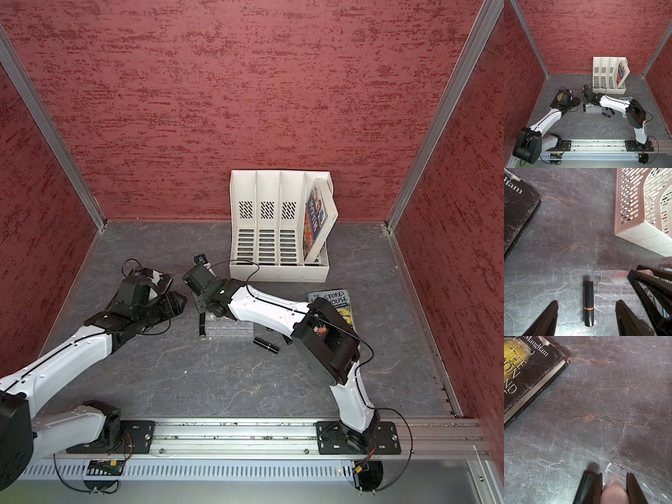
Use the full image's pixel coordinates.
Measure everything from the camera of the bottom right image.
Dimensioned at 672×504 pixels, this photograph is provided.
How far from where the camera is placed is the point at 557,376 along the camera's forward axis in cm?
23.6

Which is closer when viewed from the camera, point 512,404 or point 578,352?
point 512,404

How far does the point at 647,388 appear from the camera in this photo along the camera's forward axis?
0.198 metres

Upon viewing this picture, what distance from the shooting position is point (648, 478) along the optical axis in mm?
174

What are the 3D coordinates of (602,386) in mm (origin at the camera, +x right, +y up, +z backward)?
(26, 54, -215)

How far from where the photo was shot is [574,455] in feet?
0.669

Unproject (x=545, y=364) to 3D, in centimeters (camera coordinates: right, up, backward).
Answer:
(-6.8, 8.7, -22.0)

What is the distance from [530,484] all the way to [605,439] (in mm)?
125

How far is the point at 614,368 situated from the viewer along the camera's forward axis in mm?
217

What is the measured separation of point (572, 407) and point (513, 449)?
108mm

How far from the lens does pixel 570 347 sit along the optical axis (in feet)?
0.801

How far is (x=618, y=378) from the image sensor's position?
0.212 meters

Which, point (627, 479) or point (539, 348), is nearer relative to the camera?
point (627, 479)

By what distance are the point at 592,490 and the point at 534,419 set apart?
0.588 ft

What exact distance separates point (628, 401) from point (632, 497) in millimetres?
154

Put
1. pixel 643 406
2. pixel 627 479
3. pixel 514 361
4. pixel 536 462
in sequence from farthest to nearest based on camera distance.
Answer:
pixel 514 361 → pixel 536 462 → pixel 643 406 → pixel 627 479

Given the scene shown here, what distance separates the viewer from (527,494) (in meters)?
0.209
